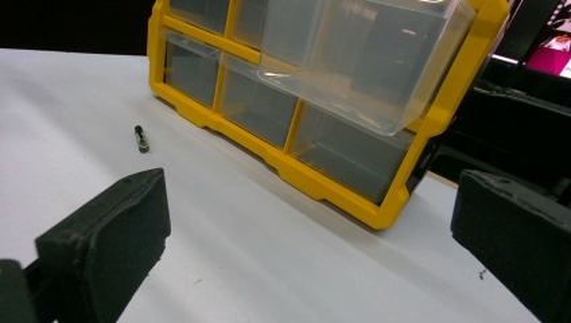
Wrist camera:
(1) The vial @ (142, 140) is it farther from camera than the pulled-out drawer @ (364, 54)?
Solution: yes
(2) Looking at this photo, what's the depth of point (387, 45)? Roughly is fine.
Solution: 21 cm
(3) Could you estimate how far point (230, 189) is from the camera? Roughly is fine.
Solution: 29 cm
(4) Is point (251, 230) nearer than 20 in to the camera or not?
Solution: yes
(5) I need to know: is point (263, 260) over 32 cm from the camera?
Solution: no
